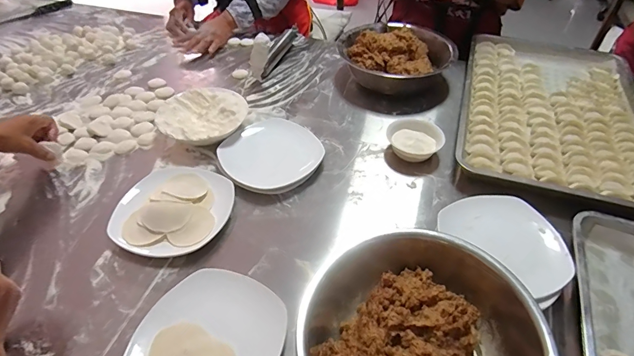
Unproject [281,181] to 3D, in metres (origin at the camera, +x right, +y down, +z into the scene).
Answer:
(-0.058, 0.006, 0.649)

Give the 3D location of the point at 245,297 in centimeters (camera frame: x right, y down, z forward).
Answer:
(-9.5, 16.2, 51.3)

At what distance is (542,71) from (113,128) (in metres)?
0.991

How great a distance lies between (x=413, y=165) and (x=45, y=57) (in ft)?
3.030

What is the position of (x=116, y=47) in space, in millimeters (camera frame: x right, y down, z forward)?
(-526, -344, 1027)

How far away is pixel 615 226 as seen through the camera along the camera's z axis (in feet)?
1.817

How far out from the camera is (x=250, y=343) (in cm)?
47.3

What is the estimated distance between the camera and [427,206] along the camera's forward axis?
64.1cm

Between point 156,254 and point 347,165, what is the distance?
35.9 cm

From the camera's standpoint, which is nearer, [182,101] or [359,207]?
[359,207]

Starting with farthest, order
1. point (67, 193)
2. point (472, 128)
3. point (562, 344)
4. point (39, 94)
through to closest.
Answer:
point (39, 94) > point (472, 128) > point (67, 193) > point (562, 344)

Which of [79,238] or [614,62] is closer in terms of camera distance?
[79,238]

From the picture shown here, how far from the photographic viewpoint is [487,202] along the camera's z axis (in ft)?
1.963

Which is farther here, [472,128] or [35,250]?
[472,128]

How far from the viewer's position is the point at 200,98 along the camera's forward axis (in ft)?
2.592

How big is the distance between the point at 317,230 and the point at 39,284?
15.71 inches

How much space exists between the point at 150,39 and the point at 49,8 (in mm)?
399

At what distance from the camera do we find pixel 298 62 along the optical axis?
3.242 ft

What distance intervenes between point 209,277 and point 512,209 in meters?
0.478

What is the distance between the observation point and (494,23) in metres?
1.103

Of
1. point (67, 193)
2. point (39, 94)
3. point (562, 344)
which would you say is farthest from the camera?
point (39, 94)

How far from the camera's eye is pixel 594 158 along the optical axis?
0.682 m

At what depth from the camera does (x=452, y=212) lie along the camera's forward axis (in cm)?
59.3
